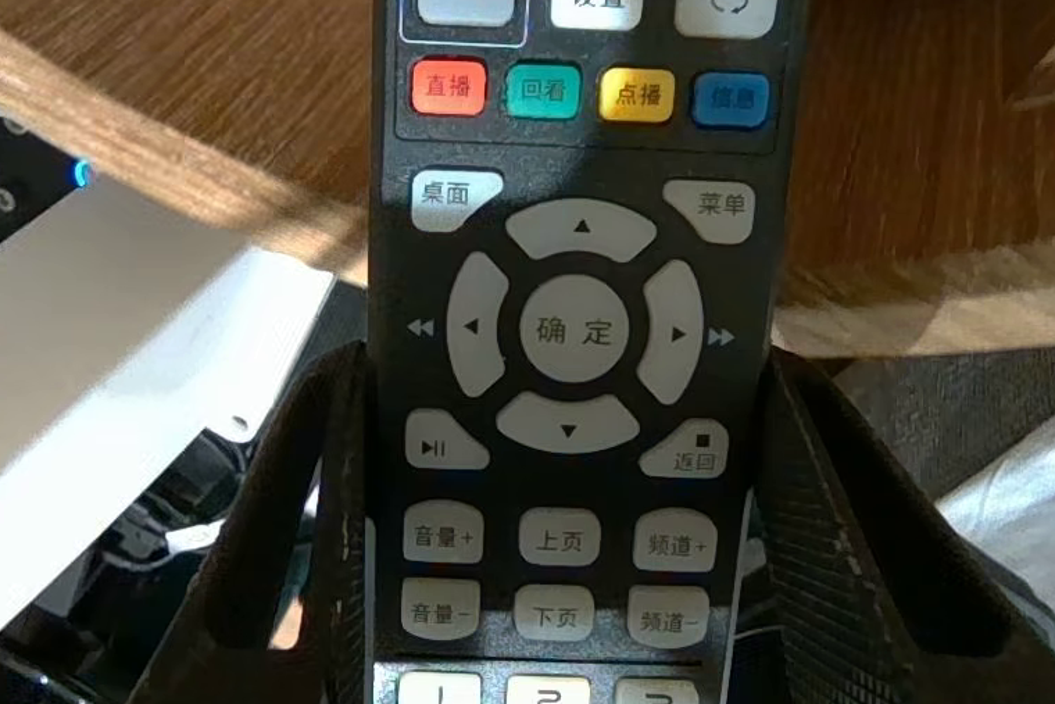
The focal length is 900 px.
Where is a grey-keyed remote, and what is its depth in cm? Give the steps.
Position in the image: (576, 152)
Opposite edges: (368, 358), (759, 376)
Size in pixels = sqrt((759 - 368)^2 + (376 - 358)^2) = 391 px
Actual size: about 4.5 cm
Distance from the camera = focal length * actual size / size in pixels = 900 * 4.5 / 391 = 10.4 cm
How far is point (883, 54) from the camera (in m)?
0.18
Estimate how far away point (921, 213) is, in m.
0.14
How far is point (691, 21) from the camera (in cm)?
9.5
